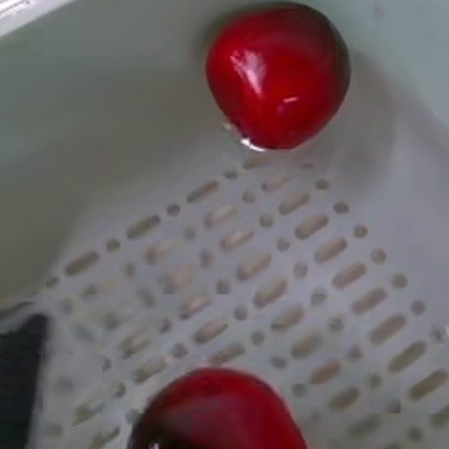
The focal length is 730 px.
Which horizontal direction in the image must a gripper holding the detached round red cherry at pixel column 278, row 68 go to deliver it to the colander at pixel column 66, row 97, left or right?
Left.
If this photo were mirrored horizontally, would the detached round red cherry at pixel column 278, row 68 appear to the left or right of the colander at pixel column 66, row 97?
Left.
